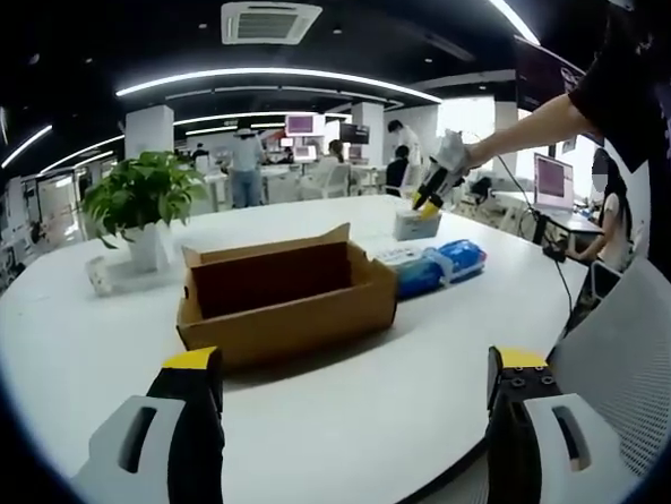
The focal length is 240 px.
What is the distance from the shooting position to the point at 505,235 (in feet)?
2.46

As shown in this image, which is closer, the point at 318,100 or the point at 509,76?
the point at 509,76

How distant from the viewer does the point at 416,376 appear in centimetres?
25.9

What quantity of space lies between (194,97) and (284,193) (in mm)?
3841

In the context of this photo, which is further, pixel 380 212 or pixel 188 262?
pixel 380 212

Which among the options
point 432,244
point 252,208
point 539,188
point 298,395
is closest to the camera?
point 298,395

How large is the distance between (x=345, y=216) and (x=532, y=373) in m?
0.89

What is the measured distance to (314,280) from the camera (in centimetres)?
43.8

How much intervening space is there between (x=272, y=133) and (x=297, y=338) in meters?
6.62

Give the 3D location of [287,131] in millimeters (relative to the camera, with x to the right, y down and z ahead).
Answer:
(-732, -1775, 3214)

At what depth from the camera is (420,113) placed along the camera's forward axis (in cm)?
545.4

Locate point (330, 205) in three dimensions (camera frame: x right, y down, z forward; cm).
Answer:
(-2.2, -21.9, 111.9)

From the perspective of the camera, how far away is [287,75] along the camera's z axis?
4017 millimetres

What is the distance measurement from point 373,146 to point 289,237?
20.973 feet

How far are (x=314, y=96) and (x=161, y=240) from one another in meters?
6.58

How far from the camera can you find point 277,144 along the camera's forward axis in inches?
227.05

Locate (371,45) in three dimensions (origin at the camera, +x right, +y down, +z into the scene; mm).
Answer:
(530, -3443, 2878)

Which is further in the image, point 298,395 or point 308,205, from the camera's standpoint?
point 308,205

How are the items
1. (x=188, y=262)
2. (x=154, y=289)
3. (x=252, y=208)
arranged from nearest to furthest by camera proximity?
1. (x=188, y=262)
2. (x=154, y=289)
3. (x=252, y=208)

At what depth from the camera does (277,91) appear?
4.80 metres

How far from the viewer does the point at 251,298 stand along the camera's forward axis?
0.39 meters

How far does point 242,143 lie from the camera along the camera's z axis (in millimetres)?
2426

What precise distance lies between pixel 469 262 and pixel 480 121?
18.181ft
